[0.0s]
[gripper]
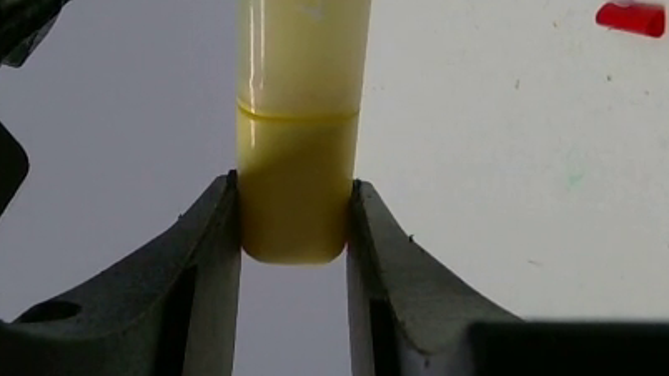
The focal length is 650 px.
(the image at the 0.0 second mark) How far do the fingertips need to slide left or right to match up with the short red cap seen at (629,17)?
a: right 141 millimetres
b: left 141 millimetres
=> a
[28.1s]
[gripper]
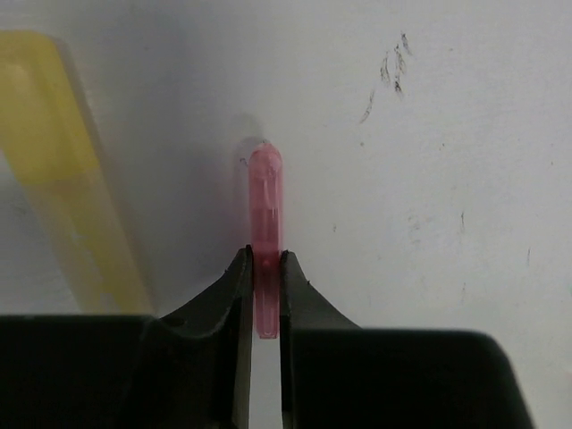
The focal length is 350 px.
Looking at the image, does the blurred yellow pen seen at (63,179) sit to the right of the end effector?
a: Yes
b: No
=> b
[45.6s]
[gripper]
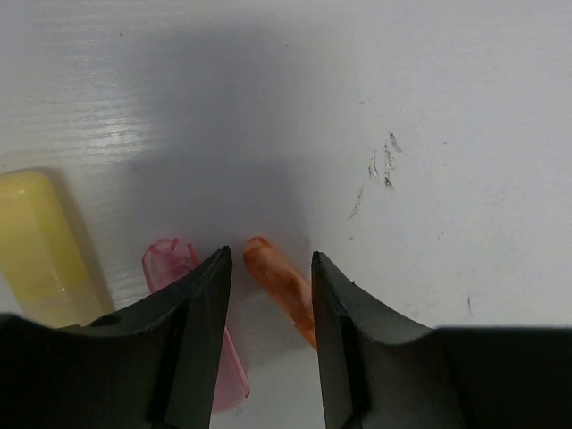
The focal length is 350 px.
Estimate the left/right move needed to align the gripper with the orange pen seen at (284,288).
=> Right 6 millimetres
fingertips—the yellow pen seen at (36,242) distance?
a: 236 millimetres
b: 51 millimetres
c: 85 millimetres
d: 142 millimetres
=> c
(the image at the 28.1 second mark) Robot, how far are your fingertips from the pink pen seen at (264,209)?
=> 21 millimetres
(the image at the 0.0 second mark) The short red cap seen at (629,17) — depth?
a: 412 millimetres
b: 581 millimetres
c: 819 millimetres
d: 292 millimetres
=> d
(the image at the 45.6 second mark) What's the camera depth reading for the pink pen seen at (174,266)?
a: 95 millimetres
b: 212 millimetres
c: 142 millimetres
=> c
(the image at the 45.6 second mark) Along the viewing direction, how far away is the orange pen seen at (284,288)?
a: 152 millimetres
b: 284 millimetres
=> a
